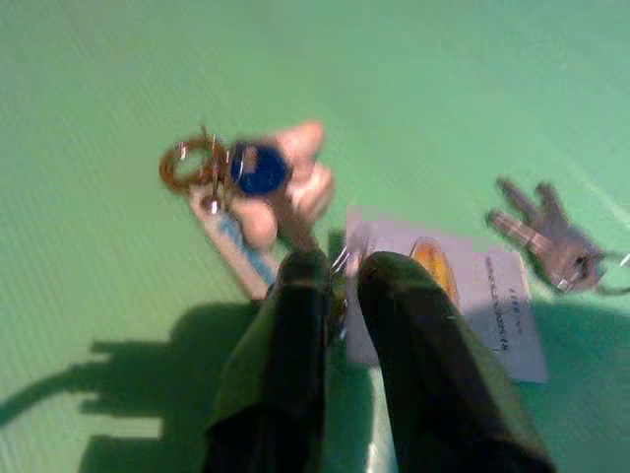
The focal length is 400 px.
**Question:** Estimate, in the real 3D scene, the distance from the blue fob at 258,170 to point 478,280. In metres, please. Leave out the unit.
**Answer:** 0.084

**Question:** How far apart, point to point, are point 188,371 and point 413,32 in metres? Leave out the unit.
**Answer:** 0.195

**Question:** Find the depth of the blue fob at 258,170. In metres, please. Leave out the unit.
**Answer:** 0.129

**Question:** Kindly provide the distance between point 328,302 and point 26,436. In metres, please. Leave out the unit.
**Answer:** 0.097

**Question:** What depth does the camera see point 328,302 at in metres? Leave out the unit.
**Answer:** 0.080

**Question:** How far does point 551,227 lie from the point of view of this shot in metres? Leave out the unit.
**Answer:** 0.160

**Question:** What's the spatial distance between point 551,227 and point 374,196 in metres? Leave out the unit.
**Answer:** 0.072

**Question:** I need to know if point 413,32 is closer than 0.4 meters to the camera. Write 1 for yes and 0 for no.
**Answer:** 1

